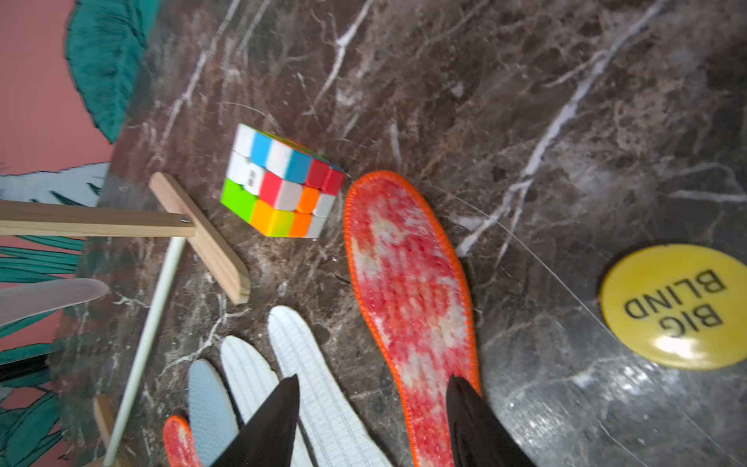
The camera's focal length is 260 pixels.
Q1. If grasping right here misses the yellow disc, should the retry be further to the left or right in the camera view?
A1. right

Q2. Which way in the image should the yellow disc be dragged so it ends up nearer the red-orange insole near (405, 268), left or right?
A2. left

